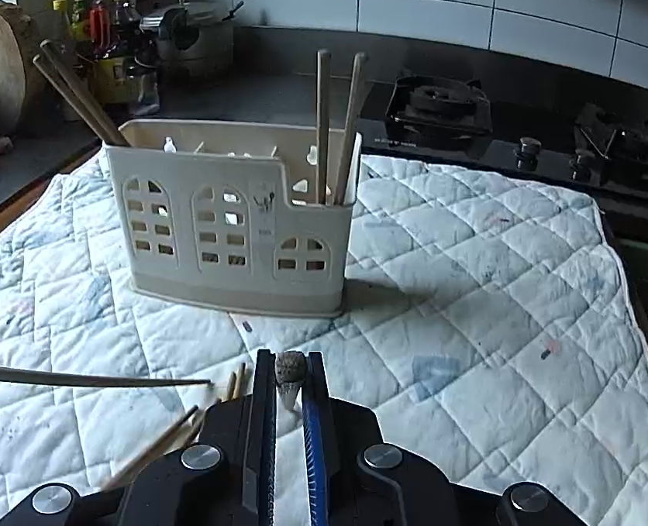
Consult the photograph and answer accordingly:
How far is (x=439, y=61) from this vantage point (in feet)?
3.41

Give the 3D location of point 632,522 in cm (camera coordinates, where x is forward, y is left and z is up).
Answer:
(23.1, -20.7, -17.1)

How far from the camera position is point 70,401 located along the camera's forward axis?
30.1 cm

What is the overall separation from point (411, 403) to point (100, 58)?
2.824 feet

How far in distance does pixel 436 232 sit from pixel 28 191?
582 mm

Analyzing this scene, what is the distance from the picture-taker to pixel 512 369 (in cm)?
35.4

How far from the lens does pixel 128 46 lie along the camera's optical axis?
823 mm

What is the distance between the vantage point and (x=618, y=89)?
3.131 feet

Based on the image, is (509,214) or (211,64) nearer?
(509,214)

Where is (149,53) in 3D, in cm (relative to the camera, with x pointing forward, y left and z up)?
(81.1, 33.0, 40.3)

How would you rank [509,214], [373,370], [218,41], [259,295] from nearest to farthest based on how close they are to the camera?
1. [373,370]
2. [259,295]
3. [509,214]
4. [218,41]

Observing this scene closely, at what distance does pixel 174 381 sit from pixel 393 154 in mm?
537

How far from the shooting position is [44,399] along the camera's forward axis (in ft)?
0.98

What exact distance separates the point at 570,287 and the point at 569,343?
8.9 centimetres

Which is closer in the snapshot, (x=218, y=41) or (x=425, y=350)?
(x=425, y=350)

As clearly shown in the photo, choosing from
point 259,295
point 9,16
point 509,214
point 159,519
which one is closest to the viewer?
point 159,519

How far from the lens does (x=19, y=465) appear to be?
0.25 metres

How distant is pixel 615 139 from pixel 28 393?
97.2 centimetres

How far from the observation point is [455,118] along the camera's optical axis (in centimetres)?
84.6

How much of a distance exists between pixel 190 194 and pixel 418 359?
0.692 feet

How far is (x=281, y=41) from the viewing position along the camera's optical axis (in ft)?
3.56

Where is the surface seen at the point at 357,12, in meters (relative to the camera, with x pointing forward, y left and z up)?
(1.034, -0.091, 0.599)

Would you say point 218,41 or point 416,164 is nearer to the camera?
point 416,164
